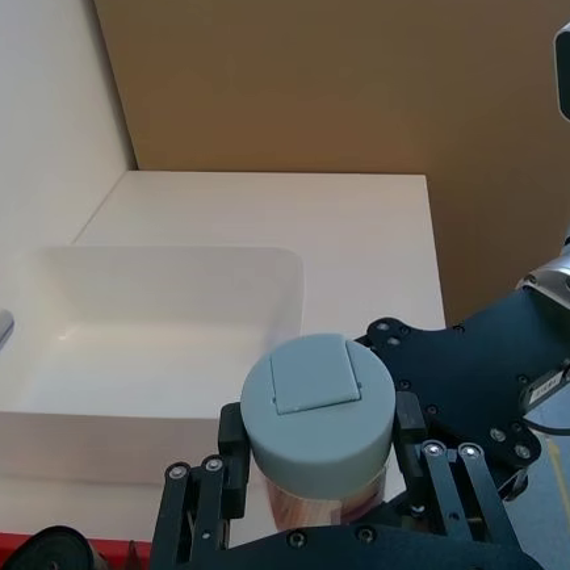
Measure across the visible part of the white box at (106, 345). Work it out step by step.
Actual size ≈ 22.1 cm
Edges: (106, 247), (106, 481)
Apparent size = 481 − 247 = 234 px
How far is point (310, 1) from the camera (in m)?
0.70
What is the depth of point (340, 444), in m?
0.16
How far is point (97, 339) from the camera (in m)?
0.57
